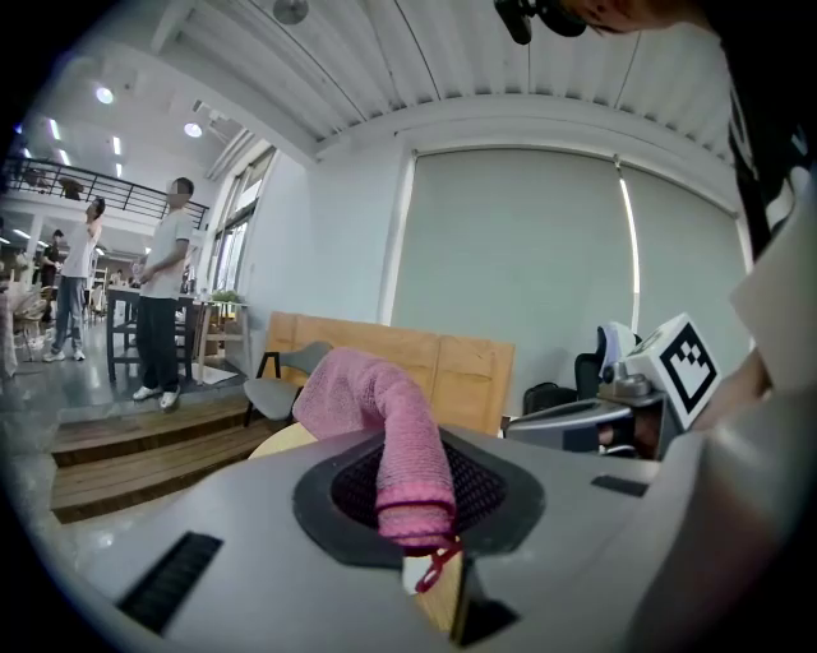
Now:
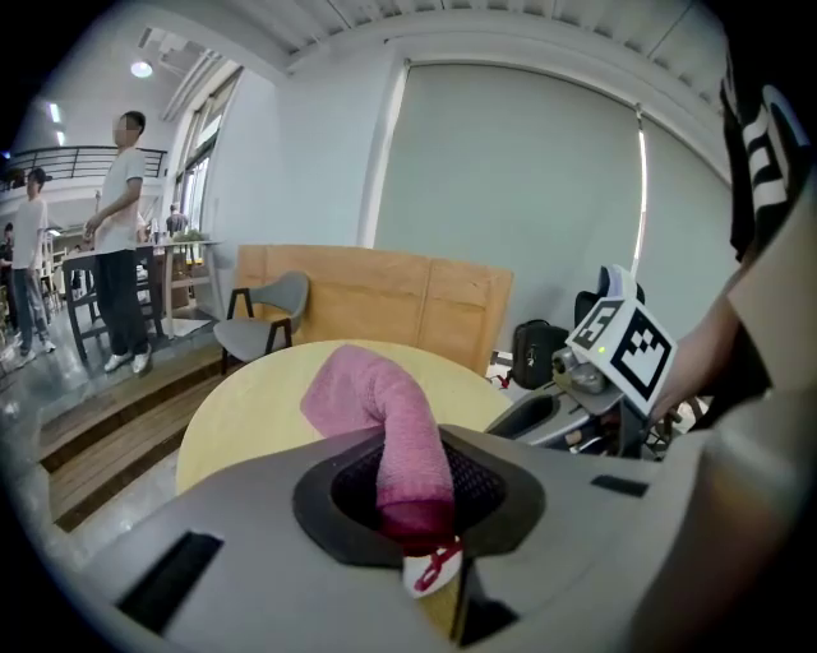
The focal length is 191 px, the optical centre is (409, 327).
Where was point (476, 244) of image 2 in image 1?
[481, 317]
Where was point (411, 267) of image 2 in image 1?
[423, 342]
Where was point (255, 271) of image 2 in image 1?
[285, 336]
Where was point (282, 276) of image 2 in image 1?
[309, 343]
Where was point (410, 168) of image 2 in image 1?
[421, 253]
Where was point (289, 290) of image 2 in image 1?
[314, 357]
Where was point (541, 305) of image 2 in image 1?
[547, 369]
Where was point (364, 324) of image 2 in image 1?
hidden
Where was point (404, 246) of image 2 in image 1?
[417, 322]
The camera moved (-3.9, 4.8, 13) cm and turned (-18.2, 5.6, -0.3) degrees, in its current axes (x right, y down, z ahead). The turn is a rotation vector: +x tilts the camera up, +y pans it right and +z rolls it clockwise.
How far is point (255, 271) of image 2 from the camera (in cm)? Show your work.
Match in image 1: (285, 336)
Lens distortion: too large to triangulate
Estimated depth ≈ 127.3 cm
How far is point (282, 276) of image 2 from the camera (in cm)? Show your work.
Match in image 1: (309, 343)
Lens distortion: too large to triangulate
Estimated depth ≈ 116.7 cm
